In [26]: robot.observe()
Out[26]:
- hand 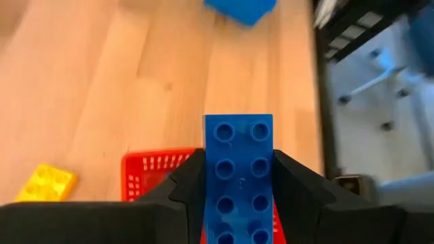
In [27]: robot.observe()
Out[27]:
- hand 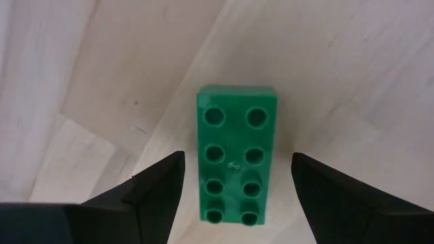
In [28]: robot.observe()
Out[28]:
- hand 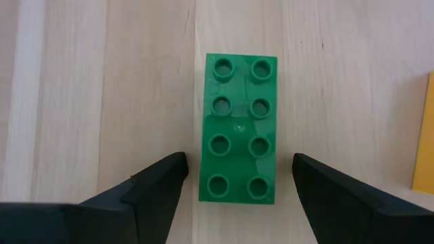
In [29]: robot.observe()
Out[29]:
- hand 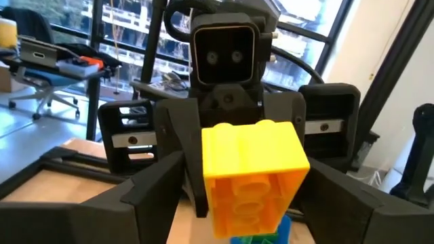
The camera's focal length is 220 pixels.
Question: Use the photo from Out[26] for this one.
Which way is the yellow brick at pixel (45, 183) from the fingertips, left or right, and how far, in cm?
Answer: left: 18.0 centimeters

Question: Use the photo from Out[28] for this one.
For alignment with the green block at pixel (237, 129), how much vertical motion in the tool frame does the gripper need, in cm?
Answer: up: 2.1 centimeters

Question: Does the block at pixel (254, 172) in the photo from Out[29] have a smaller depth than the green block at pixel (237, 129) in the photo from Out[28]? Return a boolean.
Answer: true

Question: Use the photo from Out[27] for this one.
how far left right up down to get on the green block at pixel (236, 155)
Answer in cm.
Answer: left: 0.3 centimeters and up: 0.9 centimeters

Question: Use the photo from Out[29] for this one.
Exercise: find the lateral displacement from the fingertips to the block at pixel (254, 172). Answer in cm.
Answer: right: 0.1 centimeters

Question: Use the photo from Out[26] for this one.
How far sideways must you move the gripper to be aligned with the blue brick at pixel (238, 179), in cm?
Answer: left: 0.1 centimeters

